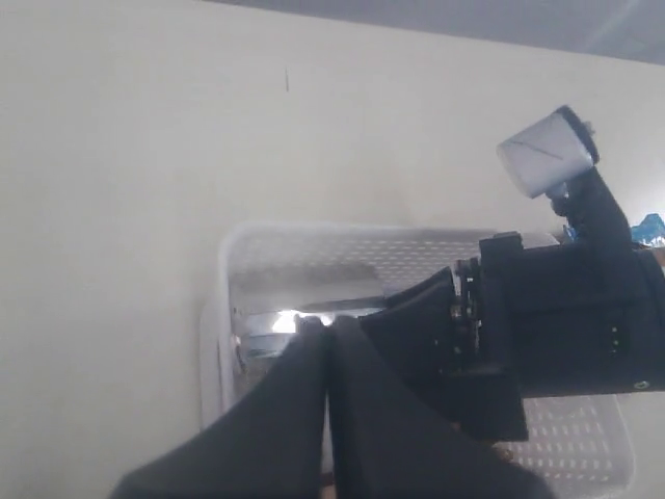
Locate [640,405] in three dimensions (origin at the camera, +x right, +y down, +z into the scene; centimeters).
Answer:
(25.3, 14.6, 42.2)

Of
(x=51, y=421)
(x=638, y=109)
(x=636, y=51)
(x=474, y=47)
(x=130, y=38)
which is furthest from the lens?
(x=636, y=51)

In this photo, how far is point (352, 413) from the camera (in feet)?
0.245

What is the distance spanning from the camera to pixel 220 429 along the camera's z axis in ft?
0.226

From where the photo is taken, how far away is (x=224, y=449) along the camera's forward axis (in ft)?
0.205

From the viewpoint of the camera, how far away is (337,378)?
0.090m

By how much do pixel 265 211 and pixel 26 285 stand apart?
15.0 centimetres

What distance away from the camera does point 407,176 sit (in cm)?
43.4

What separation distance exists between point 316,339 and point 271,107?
0.330m

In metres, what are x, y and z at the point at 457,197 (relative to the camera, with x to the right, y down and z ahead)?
(0.111, -0.026, 0.447)

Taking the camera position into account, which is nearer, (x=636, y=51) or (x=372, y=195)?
(x=372, y=195)

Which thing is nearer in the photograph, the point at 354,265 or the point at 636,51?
the point at 354,265

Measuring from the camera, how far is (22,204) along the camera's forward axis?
0.979 ft

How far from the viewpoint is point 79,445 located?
25.8 centimetres

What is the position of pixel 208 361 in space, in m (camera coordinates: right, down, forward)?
(-0.072, 0.079, 0.300)

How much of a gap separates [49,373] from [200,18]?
0.291 meters

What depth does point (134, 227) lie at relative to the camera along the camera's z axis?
319mm

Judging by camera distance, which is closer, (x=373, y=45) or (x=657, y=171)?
(x=373, y=45)

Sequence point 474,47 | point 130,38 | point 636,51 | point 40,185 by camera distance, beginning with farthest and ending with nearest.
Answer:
point 636,51, point 474,47, point 130,38, point 40,185

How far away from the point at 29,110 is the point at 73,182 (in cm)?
5.6

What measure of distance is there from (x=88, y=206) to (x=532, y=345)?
0.259 m

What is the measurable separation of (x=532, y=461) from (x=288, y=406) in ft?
1.008

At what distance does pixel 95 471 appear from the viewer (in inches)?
10.07
